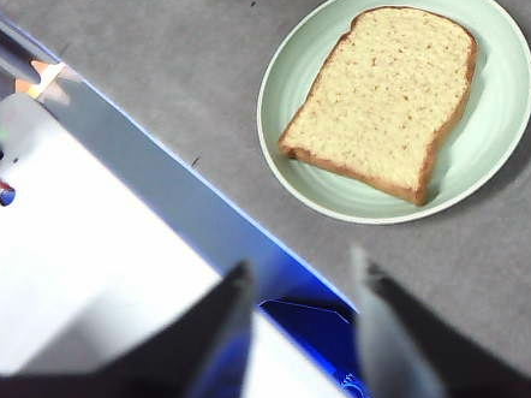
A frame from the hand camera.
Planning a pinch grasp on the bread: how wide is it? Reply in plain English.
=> The estimated width of the bread is 11.0 cm.
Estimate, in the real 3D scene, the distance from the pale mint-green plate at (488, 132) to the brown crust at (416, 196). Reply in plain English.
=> Straight-line distance, the pale mint-green plate at (488, 132) to the brown crust at (416, 196): 7.2 cm.
